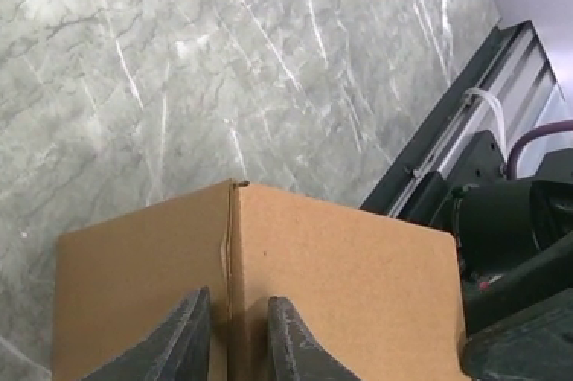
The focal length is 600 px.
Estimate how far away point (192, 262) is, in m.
0.160
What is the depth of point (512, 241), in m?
0.364
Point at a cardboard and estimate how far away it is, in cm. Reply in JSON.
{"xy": [371, 279], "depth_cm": 18.3}
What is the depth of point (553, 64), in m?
0.601
